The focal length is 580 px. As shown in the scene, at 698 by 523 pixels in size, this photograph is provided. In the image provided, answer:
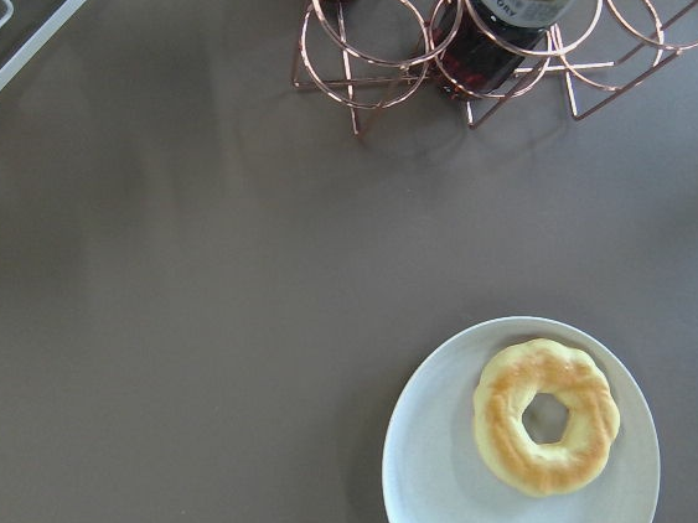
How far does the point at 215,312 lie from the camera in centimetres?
38.0

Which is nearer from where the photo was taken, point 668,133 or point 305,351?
point 305,351

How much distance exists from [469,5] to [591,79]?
18.6 cm

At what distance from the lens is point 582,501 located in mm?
403

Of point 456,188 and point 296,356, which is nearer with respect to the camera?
point 296,356

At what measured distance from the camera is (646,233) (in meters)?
0.449

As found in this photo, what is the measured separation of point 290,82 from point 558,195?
0.217 m

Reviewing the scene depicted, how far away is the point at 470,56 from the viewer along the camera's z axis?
36.8cm

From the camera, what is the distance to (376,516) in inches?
15.10

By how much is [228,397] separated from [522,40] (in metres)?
0.284

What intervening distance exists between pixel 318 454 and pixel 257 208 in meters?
0.170

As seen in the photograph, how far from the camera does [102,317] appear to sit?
36.7 centimetres

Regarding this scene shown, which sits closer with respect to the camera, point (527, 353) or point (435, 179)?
point (527, 353)

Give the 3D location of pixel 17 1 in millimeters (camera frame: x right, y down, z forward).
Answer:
(-222, -175, 382)

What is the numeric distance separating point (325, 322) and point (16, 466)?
0.685 ft

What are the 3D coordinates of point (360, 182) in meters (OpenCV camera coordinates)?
(0.008, -0.056, 0.412)

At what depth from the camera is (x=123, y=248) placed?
1.230 ft

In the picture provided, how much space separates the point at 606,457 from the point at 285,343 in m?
0.229

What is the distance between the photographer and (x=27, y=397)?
352 millimetres

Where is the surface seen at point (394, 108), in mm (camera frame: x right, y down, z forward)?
(34, -113, 425)

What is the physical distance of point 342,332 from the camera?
1.296 feet
